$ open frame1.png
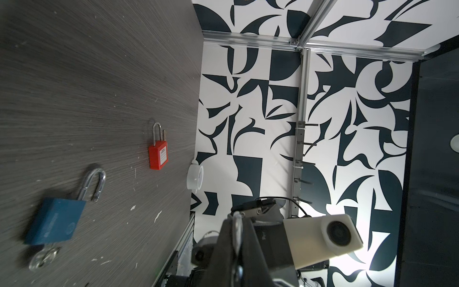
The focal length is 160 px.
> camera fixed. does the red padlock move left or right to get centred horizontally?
Right.
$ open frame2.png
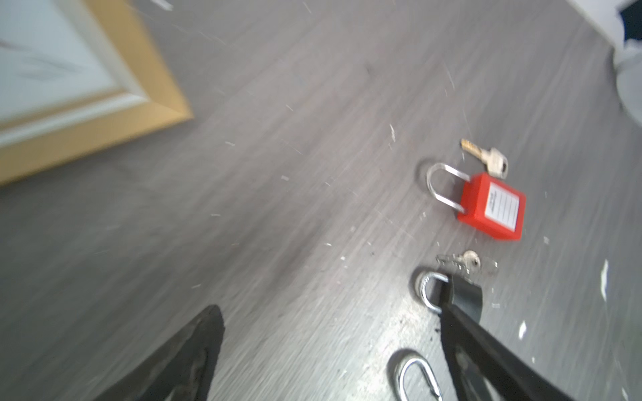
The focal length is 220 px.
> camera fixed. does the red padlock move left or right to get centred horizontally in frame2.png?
Left.
